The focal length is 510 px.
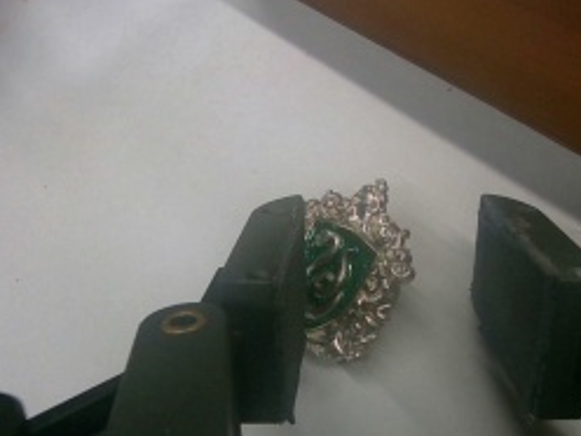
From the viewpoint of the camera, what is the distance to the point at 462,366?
0.321ft

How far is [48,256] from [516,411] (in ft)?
0.41

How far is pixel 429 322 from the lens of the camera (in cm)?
10.5

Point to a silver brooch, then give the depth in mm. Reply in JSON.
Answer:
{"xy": [359, 268], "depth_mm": 100}

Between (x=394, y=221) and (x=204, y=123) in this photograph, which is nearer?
(x=394, y=221)

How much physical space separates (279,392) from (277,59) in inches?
4.37

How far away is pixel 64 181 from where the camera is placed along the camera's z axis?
160mm

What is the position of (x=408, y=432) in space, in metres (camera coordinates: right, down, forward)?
(0.023, 0.042, 0.095)

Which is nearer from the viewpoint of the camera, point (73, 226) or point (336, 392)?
point (336, 392)

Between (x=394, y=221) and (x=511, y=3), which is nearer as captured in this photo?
(x=511, y=3)

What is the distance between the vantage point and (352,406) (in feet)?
0.33

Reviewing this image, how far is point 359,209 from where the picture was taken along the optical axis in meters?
0.10

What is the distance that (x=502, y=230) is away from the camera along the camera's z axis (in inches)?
3.14

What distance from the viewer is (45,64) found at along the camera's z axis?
19.2 centimetres

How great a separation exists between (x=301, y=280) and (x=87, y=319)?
69mm

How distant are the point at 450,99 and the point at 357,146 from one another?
1.09 inches

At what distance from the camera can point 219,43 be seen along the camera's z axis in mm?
170

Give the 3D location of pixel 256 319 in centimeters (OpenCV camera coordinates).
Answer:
(-0.5, 1.5, 7.3)
